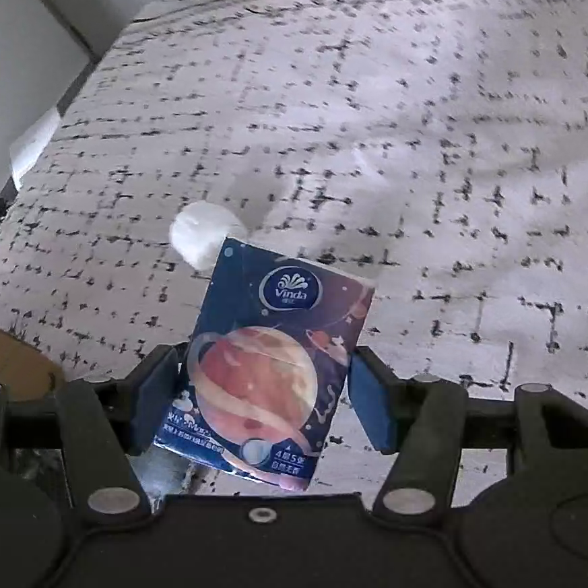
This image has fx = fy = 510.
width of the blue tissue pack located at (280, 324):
4.4 cm
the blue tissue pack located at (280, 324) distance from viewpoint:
13.7 cm
